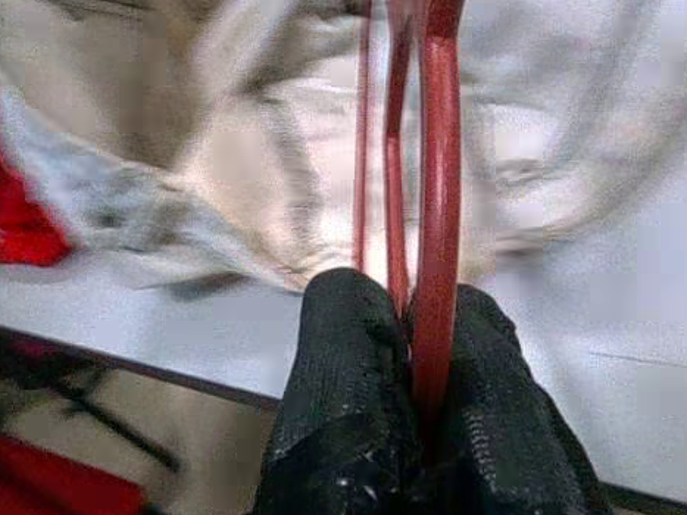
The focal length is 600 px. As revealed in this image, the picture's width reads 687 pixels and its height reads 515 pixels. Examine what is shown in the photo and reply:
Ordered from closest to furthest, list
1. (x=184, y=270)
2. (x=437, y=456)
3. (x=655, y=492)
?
1. (x=437, y=456)
2. (x=655, y=492)
3. (x=184, y=270)

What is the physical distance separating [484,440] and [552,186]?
7.67 inches

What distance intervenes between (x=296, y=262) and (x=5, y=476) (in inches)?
31.80

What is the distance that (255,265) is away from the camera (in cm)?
26.3

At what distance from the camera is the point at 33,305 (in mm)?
354

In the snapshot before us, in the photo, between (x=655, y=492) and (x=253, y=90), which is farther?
(x=253, y=90)

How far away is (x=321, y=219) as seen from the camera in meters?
0.28

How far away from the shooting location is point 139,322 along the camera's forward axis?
29.4 cm

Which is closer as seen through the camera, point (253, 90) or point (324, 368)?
point (324, 368)

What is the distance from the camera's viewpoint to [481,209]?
24.4cm

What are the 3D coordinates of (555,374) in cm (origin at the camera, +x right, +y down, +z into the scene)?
(6.7, 3.7, 18.6)

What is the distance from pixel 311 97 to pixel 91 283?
0.16 m

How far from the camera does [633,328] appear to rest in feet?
0.61

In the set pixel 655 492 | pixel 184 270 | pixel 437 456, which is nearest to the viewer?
pixel 437 456

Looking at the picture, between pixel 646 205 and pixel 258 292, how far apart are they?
16.3 cm

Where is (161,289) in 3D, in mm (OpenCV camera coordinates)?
(-93, 16, 303)

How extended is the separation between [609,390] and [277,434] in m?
0.14

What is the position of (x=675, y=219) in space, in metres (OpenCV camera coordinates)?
(0.116, -0.013, 0.205)

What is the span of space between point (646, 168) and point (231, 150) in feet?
0.59

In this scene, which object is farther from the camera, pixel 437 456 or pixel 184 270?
pixel 184 270

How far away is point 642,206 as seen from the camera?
0.21 m

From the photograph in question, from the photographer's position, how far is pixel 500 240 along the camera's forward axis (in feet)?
0.75

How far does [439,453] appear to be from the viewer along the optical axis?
0.213ft
